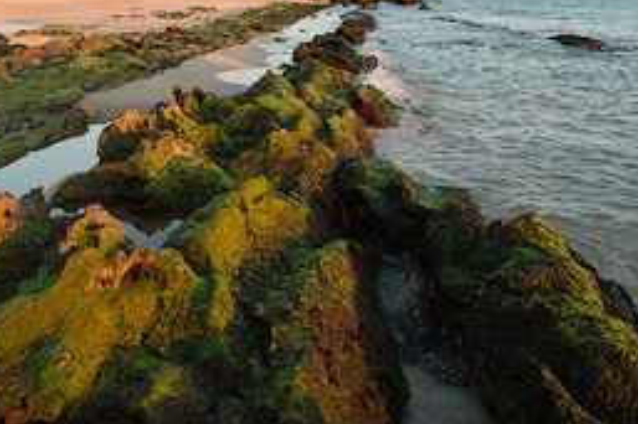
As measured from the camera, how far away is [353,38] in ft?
98.9

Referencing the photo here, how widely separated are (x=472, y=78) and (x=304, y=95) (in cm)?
1179

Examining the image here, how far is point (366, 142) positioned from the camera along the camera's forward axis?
1143 cm

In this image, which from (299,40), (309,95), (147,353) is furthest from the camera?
(299,40)

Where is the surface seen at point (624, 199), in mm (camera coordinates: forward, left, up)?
(9507, -4940, 189)

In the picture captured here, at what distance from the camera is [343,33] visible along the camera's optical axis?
95.6 ft

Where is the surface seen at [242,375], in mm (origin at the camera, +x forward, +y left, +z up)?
(3792, 568, -1159)

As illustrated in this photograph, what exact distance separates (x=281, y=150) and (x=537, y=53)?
2621 centimetres

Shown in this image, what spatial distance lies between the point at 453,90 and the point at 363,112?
22.3ft

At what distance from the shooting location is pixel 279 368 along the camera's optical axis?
3771 mm

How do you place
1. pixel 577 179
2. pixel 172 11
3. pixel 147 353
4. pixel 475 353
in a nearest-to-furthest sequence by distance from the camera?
1. pixel 147 353
2. pixel 475 353
3. pixel 577 179
4. pixel 172 11

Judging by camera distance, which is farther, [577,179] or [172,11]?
[172,11]

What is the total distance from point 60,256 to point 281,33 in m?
31.8

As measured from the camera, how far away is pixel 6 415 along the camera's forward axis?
133 inches

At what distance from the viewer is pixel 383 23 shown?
47.9m

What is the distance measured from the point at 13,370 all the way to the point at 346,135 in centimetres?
733

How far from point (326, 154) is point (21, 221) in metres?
4.30

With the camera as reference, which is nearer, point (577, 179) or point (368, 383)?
point (368, 383)

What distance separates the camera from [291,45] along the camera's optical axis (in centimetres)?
2818

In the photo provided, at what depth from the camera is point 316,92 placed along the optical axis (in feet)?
42.6

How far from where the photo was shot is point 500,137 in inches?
529

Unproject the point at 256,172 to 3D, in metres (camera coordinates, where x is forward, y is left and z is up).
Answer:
(7.84, 0.95, 0.57)
